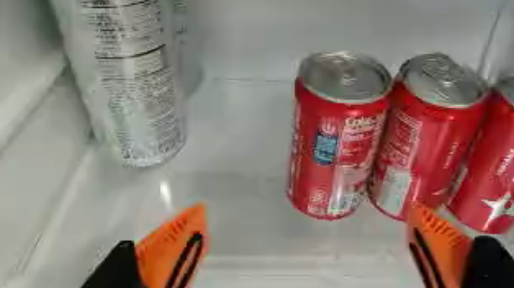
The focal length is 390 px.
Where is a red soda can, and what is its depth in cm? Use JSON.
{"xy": [439, 95], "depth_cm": 22.1}
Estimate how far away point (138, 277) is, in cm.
12.4
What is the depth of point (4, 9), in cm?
20.4
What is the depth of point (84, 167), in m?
0.293
